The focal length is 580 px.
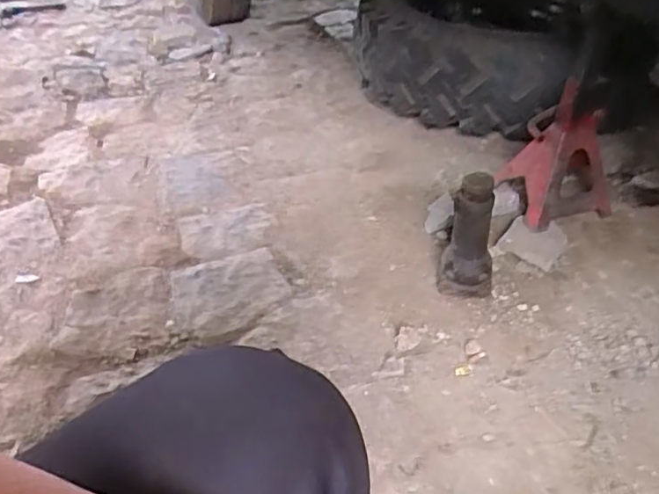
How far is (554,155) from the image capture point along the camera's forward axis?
3.217 feet

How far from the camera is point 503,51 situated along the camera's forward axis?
3.837ft

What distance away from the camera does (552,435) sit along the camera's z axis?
0.72 m

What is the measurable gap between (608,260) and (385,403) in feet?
1.54

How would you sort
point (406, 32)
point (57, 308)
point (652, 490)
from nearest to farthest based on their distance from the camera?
point (652, 490)
point (57, 308)
point (406, 32)

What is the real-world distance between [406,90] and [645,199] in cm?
54.3

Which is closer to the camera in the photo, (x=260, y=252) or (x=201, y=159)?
(x=260, y=252)

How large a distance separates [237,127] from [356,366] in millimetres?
761

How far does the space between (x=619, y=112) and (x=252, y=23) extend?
127.0 cm

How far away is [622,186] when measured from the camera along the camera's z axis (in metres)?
1.12

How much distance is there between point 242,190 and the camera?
1181mm

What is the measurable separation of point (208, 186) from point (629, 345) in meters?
0.80

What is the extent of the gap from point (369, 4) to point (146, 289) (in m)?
0.86

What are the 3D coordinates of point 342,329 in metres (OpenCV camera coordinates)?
(0.020, 0.124, 0.874)

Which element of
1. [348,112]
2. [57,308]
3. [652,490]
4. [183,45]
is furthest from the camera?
[183,45]

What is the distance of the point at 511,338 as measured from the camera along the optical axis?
860mm

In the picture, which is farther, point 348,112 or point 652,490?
point 348,112

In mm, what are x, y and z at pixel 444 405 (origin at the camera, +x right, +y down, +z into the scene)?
(154, 212, 769)

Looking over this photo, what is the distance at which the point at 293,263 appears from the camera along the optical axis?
1.00m

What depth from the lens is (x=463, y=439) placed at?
0.73 meters

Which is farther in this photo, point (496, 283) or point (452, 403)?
point (496, 283)

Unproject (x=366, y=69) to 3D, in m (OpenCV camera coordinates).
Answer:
(0.091, -0.436, 1.417)

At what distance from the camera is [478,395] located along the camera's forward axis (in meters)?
0.78
